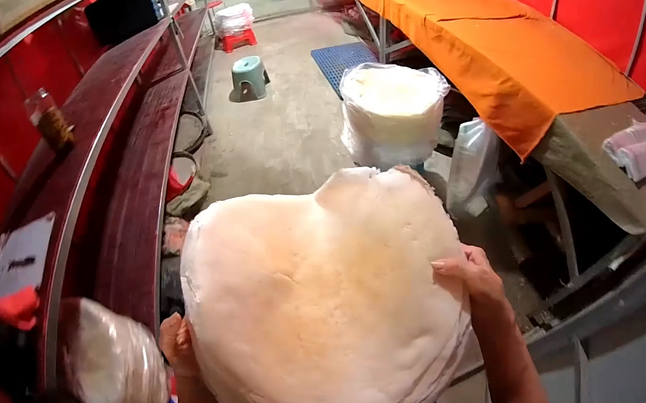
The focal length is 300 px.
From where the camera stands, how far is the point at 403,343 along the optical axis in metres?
0.314

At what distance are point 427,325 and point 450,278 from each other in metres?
0.062

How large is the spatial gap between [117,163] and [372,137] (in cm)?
121.1

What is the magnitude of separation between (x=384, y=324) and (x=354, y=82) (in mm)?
1133

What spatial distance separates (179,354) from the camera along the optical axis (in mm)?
265

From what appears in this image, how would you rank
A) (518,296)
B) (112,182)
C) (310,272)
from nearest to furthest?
(310,272)
(112,182)
(518,296)

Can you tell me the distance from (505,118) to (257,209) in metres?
1.062

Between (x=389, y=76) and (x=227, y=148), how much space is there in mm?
1283

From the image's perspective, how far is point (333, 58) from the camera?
266.9 cm

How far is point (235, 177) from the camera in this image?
183.9 centimetres

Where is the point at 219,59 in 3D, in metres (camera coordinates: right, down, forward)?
(-1.140, -1.546, 2.827)

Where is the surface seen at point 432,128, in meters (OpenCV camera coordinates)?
(0.501, -0.331, 1.261)

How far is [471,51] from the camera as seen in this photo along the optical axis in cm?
109.7

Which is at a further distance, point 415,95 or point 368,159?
point 368,159

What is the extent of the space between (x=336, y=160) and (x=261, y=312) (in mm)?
1598

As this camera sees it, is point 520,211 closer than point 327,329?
No

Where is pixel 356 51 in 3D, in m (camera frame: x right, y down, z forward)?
(0.341, -1.523, 2.721)

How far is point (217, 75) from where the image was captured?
2783 millimetres

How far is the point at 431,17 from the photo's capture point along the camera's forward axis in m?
1.328

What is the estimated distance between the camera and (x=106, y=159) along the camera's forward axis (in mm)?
1214

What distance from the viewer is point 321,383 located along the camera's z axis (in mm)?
293

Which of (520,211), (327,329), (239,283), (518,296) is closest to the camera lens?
(239,283)

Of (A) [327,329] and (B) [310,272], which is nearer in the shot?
(A) [327,329]
